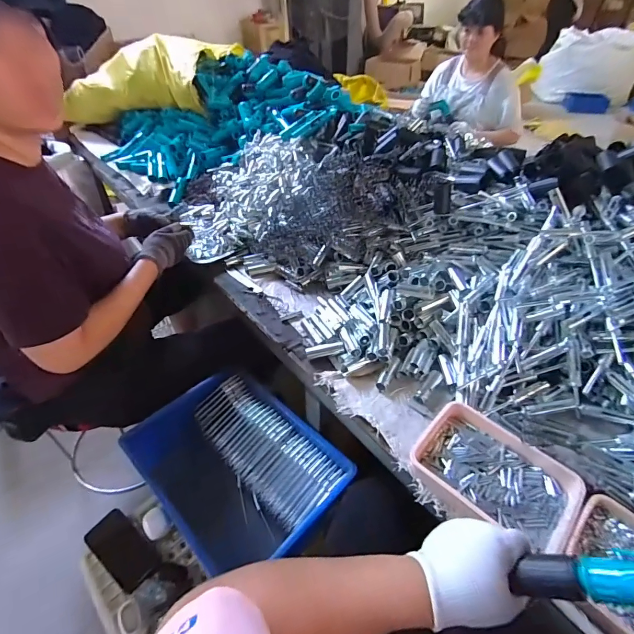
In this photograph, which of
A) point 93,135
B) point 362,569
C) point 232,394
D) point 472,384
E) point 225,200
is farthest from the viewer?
point 93,135

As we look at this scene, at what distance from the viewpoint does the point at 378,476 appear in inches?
27.72

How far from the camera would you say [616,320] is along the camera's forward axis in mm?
577

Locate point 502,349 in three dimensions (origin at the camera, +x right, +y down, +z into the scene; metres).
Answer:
(0.320, 0.055, 0.636)

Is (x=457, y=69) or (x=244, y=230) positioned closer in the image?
(x=244, y=230)

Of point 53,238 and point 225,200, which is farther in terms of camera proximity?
point 225,200

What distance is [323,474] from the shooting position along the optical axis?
748 mm

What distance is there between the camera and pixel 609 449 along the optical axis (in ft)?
1.800

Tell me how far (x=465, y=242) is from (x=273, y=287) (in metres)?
0.438

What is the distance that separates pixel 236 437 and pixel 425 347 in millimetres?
463

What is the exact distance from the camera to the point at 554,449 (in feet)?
1.820

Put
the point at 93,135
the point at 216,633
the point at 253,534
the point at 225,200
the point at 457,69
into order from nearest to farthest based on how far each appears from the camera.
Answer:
the point at 216,633, the point at 253,534, the point at 225,200, the point at 93,135, the point at 457,69

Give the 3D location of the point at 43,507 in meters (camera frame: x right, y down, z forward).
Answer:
(-0.789, 0.548, 1.117)

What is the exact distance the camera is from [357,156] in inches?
35.03

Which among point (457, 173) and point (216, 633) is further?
point (457, 173)

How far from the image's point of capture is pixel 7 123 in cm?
56.5

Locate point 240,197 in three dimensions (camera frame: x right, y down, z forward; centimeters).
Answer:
(-21.0, -33.2, 103.2)

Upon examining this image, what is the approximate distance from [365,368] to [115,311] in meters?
0.491

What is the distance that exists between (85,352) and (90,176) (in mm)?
1153

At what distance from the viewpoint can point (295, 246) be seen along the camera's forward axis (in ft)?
2.892

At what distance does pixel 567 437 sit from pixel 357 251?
52.2 centimetres

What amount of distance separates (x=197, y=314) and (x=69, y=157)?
2.586 ft

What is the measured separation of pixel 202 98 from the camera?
4.142ft
